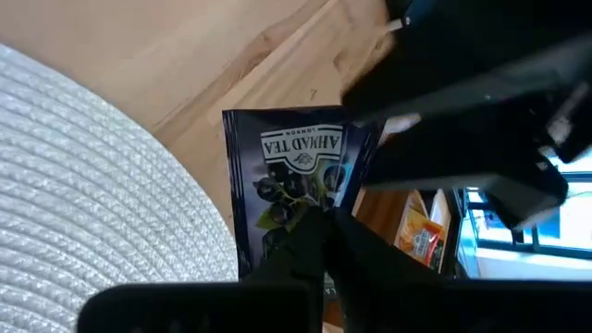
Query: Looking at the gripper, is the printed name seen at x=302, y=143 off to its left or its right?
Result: left
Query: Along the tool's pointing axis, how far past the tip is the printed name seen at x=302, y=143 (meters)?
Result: 0.008
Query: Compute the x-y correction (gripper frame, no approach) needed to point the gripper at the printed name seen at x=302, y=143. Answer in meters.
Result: 0.010 left; 0.026 up
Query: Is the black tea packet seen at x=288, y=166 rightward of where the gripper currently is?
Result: no
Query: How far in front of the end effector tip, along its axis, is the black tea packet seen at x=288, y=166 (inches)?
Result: 0.3
